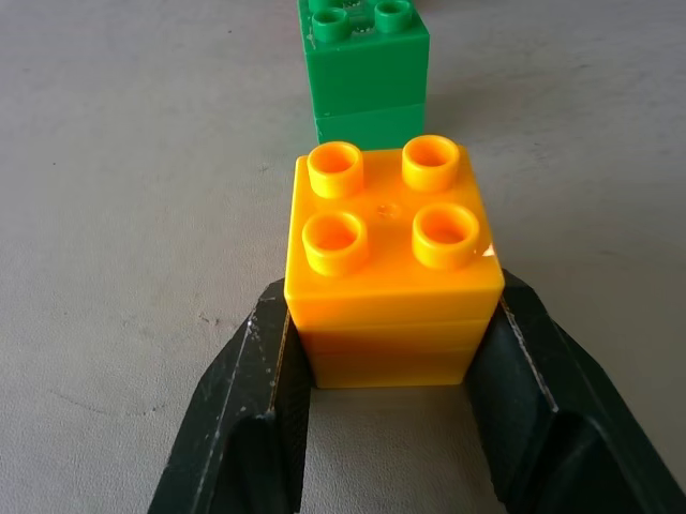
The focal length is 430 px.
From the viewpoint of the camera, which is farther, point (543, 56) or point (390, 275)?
point (543, 56)

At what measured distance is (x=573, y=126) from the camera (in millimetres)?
134

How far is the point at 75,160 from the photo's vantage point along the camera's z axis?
142 millimetres

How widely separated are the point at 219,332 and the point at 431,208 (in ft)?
0.18

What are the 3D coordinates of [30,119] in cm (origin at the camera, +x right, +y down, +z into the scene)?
(-11.8, -5.3, 15.8)

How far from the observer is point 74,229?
12.2 cm

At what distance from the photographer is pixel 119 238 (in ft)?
0.39

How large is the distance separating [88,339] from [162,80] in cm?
11.4

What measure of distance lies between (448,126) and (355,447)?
0.335 ft

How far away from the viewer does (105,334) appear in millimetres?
100

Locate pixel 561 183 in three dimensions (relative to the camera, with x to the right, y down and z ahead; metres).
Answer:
(0.062, -0.021, 0.119)

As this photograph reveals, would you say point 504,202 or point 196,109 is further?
point 196,109

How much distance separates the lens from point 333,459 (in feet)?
0.26

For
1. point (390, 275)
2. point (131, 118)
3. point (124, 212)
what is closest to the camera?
point (390, 275)

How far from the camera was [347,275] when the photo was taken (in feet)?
0.23

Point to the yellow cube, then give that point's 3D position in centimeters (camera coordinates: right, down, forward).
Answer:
(390,269), at (0.8, 0.2, 6.9)

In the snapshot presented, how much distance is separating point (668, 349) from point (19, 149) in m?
0.20

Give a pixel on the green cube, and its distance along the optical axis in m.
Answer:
(364, 71), 0.114 m

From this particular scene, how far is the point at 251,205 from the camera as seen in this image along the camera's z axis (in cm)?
12.2
